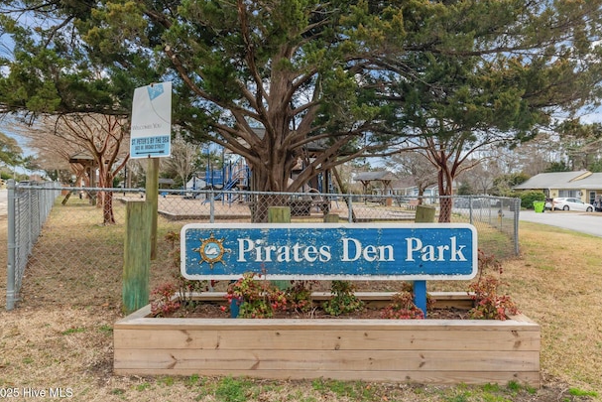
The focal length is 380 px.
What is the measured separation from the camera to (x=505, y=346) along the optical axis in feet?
8.34

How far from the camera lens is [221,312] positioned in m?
3.16

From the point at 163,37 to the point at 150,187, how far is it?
202 cm

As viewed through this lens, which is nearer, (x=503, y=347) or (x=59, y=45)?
(x=503, y=347)

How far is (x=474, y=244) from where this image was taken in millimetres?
2785

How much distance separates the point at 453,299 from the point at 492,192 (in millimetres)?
42232

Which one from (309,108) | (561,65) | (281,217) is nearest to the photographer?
(281,217)

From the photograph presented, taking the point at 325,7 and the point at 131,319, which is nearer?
the point at 131,319

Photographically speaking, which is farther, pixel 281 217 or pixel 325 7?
pixel 325 7

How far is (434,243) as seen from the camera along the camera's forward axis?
2.80m

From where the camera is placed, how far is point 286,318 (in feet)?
9.69

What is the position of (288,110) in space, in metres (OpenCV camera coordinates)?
(-0.27, -1.88, 7.92)

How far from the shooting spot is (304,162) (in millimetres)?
15005

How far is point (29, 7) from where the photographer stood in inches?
265

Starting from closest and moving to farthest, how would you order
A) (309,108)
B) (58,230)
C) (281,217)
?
(281,217), (309,108), (58,230)

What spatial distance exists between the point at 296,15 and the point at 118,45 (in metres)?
2.50

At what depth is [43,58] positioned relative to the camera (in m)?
5.19

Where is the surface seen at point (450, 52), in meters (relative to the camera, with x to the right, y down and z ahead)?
(2.41, -2.39, 6.12)

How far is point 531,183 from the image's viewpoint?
43.1 m

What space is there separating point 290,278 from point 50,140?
64.7 ft

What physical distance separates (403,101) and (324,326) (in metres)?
5.44

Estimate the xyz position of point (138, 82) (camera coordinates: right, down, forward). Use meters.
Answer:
(-2.44, -1.77, 5.68)

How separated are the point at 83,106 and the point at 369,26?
4.64 metres
